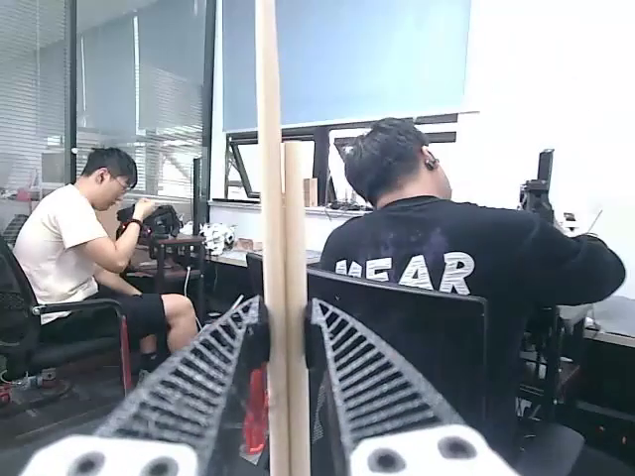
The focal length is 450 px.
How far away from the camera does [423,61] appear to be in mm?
2191

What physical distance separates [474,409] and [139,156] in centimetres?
285.9

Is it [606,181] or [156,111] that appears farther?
[156,111]

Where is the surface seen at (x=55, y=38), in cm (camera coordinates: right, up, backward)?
(-161.3, 118.8, -265.0)

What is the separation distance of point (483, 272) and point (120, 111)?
2833 mm

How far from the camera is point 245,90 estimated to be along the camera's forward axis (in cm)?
289.4

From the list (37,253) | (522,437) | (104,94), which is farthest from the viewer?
(104,94)

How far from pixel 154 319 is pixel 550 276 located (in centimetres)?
158.7

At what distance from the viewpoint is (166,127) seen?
300.9cm

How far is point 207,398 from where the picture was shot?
0.091m

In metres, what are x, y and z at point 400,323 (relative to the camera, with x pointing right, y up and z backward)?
(0.106, -0.124, -0.649)

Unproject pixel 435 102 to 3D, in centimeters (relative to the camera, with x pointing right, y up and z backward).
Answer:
(52.2, 65.7, -216.9)

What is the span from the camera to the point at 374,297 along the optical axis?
0.654 meters

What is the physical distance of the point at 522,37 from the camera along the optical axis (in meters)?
1.926

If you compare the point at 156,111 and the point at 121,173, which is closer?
the point at 121,173

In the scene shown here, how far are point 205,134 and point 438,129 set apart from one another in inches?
65.11

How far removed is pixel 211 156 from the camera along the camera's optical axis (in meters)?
3.085

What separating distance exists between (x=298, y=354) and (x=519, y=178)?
2.019 meters

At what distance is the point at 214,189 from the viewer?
3071 mm

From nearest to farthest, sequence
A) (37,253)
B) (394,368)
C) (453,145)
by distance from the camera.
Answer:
(394,368) < (37,253) < (453,145)

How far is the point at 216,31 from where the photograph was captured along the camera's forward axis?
9.826ft

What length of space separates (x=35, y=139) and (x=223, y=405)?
3.106 m

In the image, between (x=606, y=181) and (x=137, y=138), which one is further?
(x=137, y=138)
